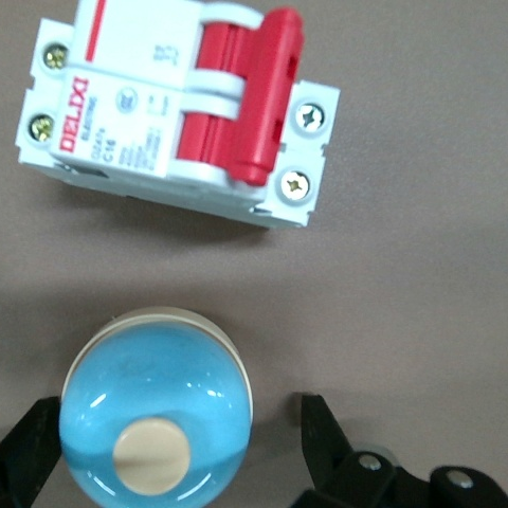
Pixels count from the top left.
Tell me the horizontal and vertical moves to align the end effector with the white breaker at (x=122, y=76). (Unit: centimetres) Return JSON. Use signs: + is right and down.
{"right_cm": -0.6, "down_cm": -10.3}
